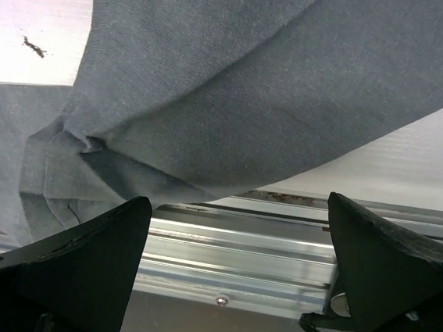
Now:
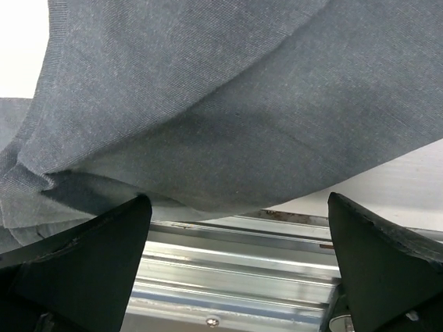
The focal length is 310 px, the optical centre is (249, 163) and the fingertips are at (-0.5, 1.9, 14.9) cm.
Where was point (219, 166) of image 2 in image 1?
[231, 141]
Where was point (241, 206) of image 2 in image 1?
[249, 182]
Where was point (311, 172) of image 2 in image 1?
[310, 149]
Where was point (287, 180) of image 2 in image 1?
[290, 156]
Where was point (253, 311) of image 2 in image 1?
[260, 291]
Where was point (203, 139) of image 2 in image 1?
[217, 116]
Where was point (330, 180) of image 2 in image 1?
[327, 157]
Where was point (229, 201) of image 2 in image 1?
[239, 176]
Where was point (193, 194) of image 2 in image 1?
[208, 170]
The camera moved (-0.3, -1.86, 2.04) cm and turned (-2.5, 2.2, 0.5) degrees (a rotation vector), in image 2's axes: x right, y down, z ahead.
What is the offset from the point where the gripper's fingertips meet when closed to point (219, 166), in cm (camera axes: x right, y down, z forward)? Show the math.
Same point in image 1: (231, 141)
Lens distortion: small
Without the rotation = (231, 141) rotated by (2.5, -2.2, -0.5) degrees = (219, 127)
Parallax in y = 127 - 166 = -39 px
Pixels from centre = 127 - 163 = -36 px
Depth = (focal length * move down - pixels from centre * move ahead) / parallax = (310 * (-1.86) - (-36) * 2.04) / (-39) = (-576.6 - (-73.44)) / (-39) = -503.16 / (-39) = 12.9 cm
Right of the camera = (x - centre x) * depth / focal length = (219 - 249) * 12.9 / 310 = -1.2 cm
Down from the camera = (y - centre y) * depth / focal length = (166 - 163) * 12.9 / 310 = 0.1 cm
From the fingertips = (right, down, depth) - fingertips = (-1.2, 0.1, 12.9) - (-0.5, 1.9, 14.9) = (-0.7, -1.8, -2.0) cm
Would the fingertips close on that exact spot? no
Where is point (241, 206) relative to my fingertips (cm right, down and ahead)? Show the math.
Same point in image 1: (249, 182)
Lens distortion: small
Without the rotation = (249, 182) rotated by (2.5, -2.2, -0.5) degrees = (237, 169)
Parallax in y = 169 - 206 = -37 px
Pixels from centre = 169 - 163 = 6 px
Depth = (focal length * move down - pixels from centre * move ahead) / parallax = (310 * (-1.86) - 6 * 2.04) / (-37) = (-576.6 - 12.24) / (-37) = -588.84 / (-37) = 15.9 cm
Right of the camera = (x - centre x) * depth / focal length = (241 - 249) * 15.9 / 310 = -0.4 cm
Down from the camera = (y - centre y) * depth / focal length = (206 - 163) * 15.9 / 310 = 2.2 cm
From the fingertips = (right, down, depth) - fingertips = (-0.4, 2.2, 15.9) - (-0.5, 1.9, 14.9) = (0.1, 0.3, 1.0) cm
Would the fingertips close on that exact spot? yes
